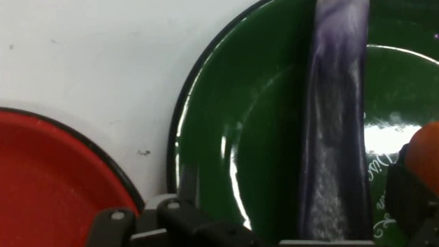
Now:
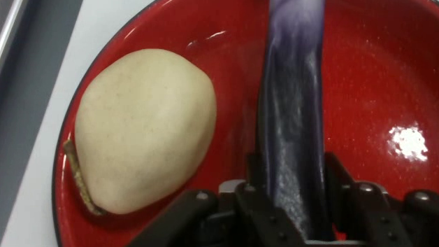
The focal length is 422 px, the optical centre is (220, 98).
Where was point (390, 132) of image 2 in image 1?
out of view
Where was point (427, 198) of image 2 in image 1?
out of view
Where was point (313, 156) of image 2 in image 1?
moved
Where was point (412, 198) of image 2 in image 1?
out of view
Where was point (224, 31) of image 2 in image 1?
out of view
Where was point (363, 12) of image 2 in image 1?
[65, 168]
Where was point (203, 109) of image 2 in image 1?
out of view
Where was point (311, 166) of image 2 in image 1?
moved
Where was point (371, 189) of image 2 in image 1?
on the gripper
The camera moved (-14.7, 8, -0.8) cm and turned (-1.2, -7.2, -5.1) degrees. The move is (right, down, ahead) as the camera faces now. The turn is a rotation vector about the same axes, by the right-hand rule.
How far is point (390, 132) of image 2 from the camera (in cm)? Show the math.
Same point in image 1: out of view, so can't triangulate
Depth ≈ 24.4 cm
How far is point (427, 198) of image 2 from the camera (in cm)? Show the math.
Same point in image 1: out of view, so can't triangulate
Depth ≈ 13.7 cm
